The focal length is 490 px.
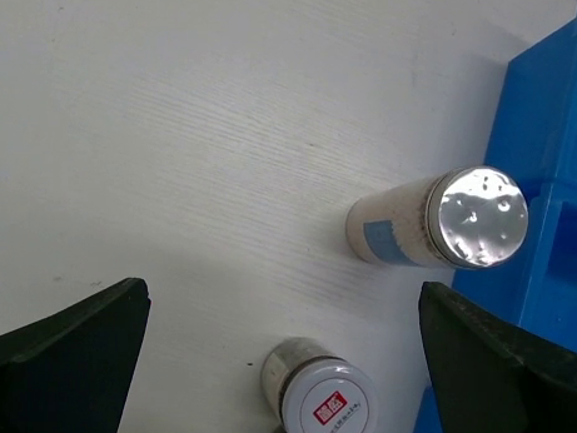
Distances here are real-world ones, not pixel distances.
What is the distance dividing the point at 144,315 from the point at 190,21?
0.304m

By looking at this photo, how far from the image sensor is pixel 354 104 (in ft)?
1.354

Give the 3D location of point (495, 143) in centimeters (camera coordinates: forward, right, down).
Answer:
(42.6, 18.0, -6.4)

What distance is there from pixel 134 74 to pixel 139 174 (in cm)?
7.6

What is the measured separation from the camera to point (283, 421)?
0.964ft

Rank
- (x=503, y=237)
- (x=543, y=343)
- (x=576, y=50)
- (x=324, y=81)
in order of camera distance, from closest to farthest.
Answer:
(x=543, y=343) → (x=503, y=237) → (x=576, y=50) → (x=324, y=81)

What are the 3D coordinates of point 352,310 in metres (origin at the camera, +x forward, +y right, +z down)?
(0.400, 0.052, 0.078)

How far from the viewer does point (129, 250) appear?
367 millimetres

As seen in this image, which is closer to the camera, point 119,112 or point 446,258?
point 446,258

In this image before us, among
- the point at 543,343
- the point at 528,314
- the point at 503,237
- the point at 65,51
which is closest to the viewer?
the point at 543,343

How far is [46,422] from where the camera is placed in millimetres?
93

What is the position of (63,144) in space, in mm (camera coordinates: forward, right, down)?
(363, -165, -52)

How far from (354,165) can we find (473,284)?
13.5 centimetres

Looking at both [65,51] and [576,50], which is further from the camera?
[65,51]

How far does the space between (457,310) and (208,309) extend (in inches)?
11.26

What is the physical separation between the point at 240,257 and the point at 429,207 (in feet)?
0.547

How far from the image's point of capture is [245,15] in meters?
0.399

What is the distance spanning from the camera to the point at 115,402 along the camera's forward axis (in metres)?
0.125

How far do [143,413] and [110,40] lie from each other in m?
0.281

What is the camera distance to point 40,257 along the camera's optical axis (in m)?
0.354

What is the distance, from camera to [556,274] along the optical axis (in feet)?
1.442

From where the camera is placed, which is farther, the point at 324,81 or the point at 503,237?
the point at 324,81

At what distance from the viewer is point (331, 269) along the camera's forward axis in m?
0.398
